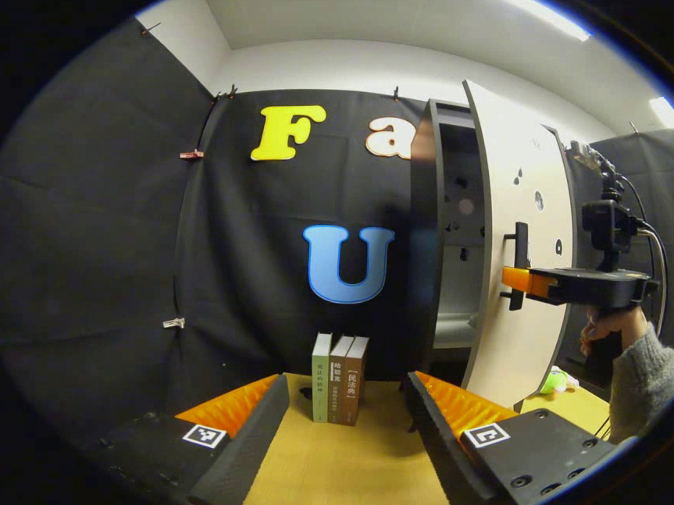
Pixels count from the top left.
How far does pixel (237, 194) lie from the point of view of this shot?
approximately 84.5 cm

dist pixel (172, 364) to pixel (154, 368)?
approximately 9.9 cm

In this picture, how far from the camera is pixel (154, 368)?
approximately 57.2 cm

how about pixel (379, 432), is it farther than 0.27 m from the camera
yes

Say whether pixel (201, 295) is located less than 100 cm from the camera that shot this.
yes

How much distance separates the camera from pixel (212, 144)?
approximately 82.1 cm

